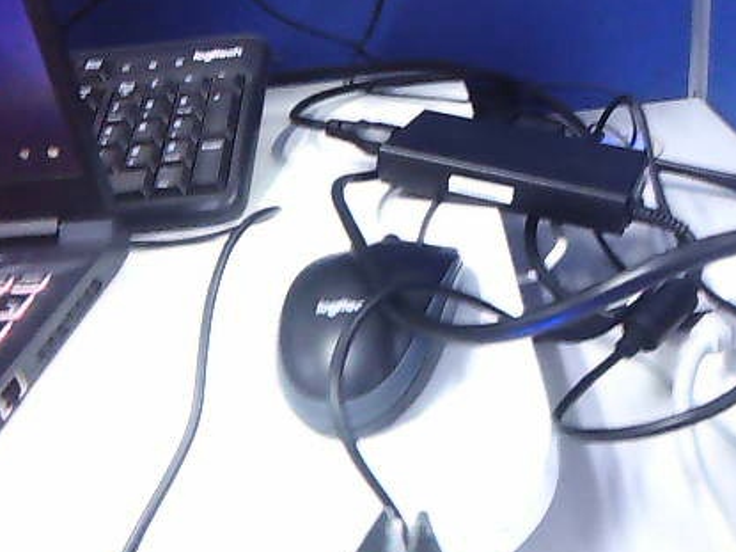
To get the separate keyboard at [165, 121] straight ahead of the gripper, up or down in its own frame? It's down.
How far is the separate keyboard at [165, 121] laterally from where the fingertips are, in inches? About 6.8 in to the left.
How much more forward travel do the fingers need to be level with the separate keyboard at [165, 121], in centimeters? That'd be 34.4 cm.
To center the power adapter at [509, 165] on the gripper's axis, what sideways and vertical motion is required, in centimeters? You'd move 1.9 cm to the right and 10.8 cm down.
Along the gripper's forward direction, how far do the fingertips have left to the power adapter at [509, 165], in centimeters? Estimated 28.7 cm.
